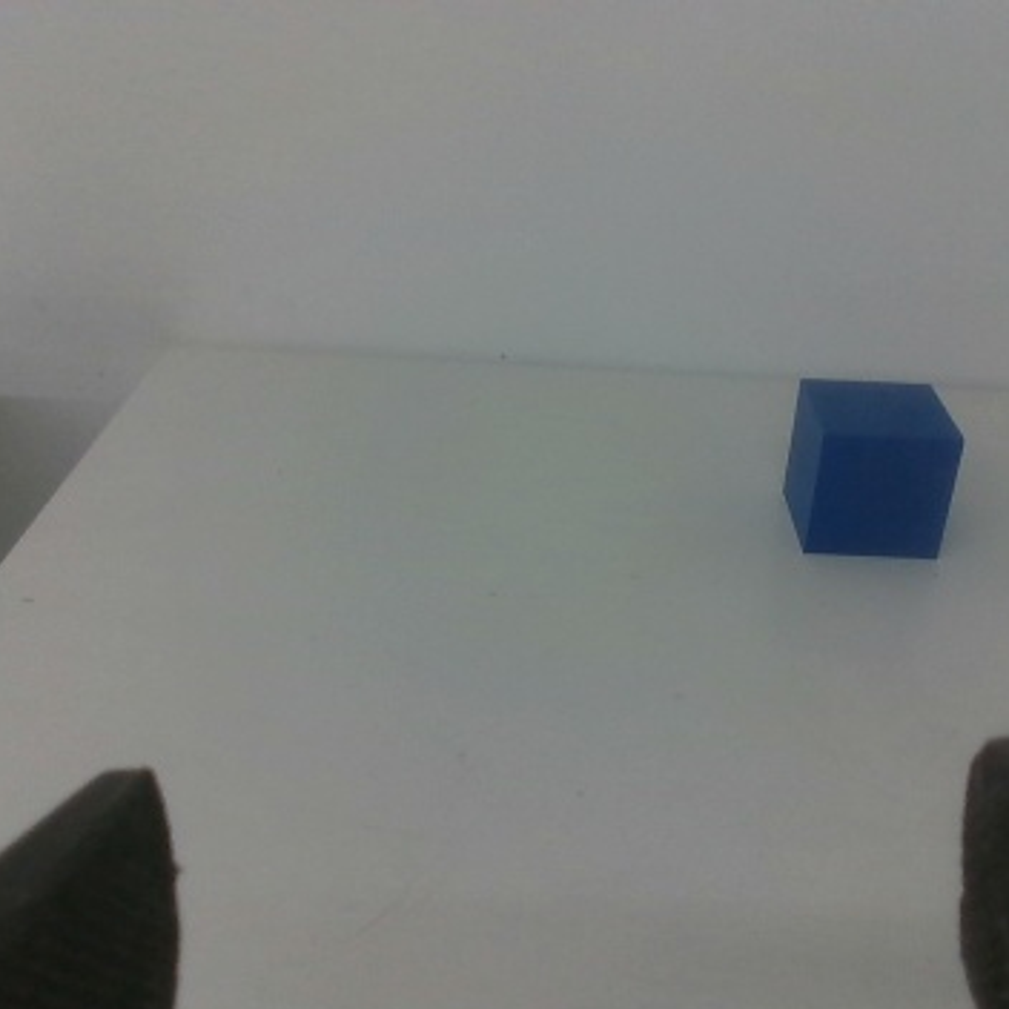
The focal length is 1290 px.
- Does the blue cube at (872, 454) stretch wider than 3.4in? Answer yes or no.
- No.
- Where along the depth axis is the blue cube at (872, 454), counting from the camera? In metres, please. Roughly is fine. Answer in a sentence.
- The blue cube at (872, 454) is at a depth of 0.47m.
